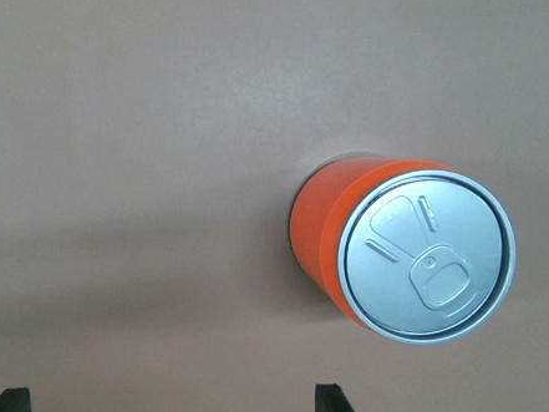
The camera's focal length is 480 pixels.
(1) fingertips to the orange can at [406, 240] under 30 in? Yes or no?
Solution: Yes
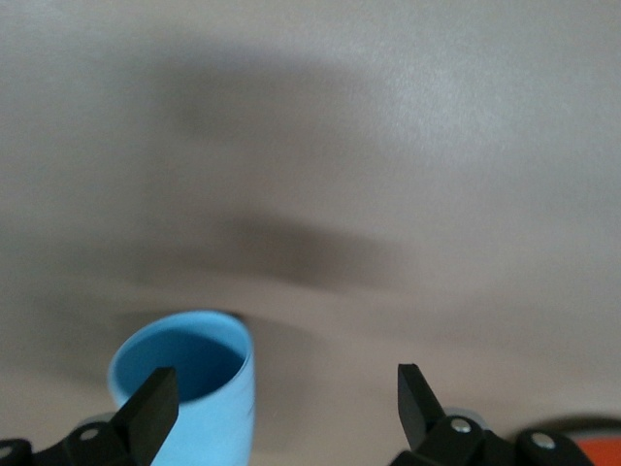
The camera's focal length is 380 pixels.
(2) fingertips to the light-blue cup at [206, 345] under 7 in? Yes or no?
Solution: Yes
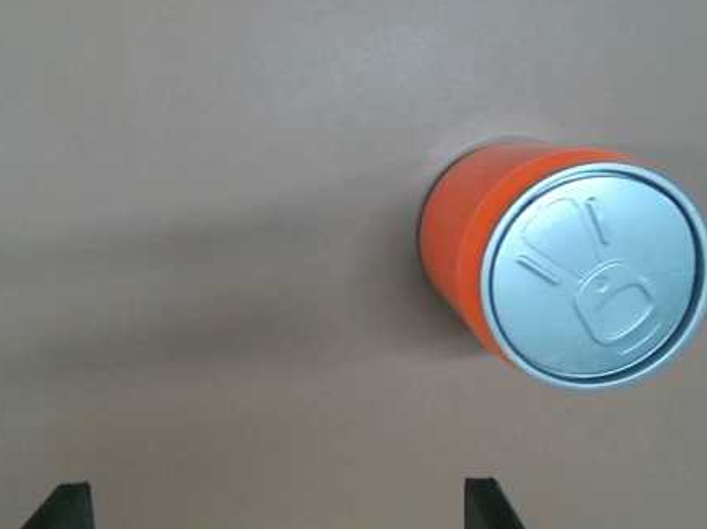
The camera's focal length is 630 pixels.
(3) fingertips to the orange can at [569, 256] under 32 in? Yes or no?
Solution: Yes
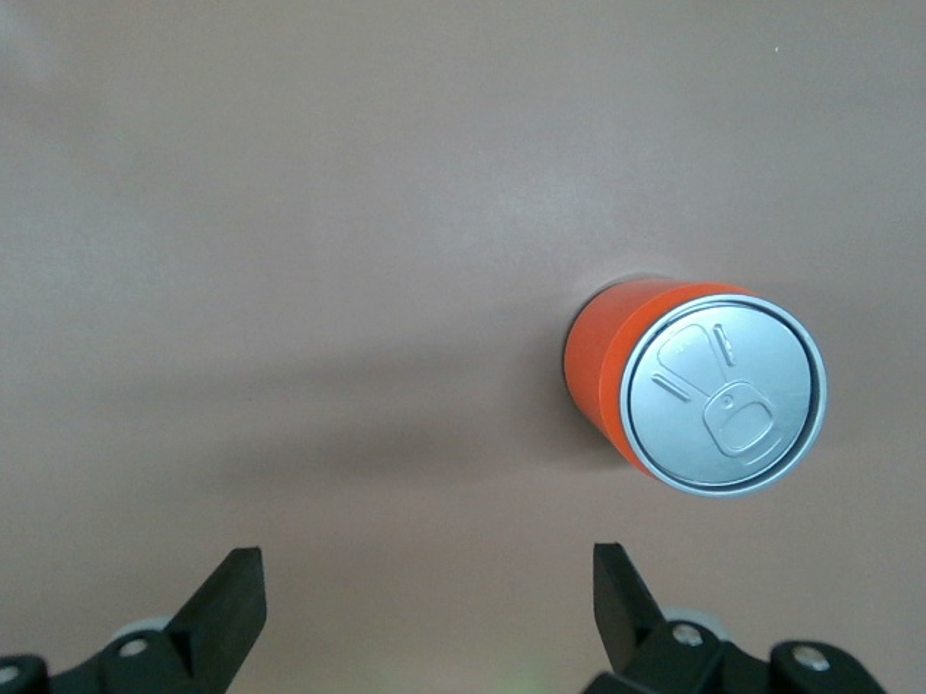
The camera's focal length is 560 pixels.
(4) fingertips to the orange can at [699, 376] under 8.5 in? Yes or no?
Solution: No
